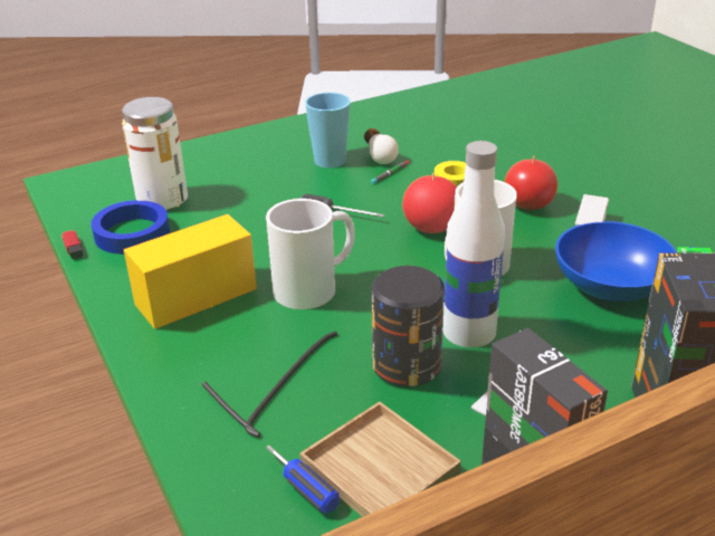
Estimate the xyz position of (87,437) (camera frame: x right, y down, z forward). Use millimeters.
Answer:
(-638, 400, 2083)

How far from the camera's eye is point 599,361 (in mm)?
955

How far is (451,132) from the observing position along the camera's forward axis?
1.431 metres

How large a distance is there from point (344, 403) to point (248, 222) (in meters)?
0.387

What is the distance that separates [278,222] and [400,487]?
37.2cm

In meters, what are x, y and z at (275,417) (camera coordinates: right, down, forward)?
(-0.083, 0.151, 0.893)

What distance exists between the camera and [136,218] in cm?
122.0

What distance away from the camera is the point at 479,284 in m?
0.930

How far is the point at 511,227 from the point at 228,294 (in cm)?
34.9

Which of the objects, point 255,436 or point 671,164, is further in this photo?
point 671,164

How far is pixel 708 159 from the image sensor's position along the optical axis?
1.337m

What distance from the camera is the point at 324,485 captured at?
0.788m

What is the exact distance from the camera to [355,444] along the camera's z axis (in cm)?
85.5

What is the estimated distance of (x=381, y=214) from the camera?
1.194 meters

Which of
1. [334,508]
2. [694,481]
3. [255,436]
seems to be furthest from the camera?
[255,436]

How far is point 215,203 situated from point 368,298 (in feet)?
1.044

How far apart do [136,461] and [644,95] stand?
1.340 m

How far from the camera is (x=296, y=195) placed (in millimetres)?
1268

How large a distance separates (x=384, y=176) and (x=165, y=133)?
0.325 m

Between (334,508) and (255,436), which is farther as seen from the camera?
(255,436)

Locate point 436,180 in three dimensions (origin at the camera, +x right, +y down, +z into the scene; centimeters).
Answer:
(10.3, -11.4, 114.7)

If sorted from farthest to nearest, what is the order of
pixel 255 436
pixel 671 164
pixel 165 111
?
pixel 671 164, pixel 165 111, pixel 255 436

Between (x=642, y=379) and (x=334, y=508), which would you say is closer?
(x=334, y=508)
